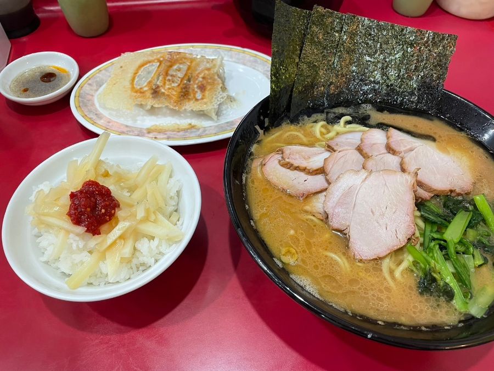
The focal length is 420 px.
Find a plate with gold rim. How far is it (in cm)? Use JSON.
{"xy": [174, 121], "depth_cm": 45.1}
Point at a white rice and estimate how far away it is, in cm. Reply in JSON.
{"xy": [81, 255], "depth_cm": 29.7}
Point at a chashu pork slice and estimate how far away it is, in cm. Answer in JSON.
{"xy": [382, 214], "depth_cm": 30.6}
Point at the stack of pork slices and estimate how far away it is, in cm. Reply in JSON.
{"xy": [366, 184], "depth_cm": 31.5}
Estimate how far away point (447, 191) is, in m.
0.33
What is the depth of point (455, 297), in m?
0.28
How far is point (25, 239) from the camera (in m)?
0.31
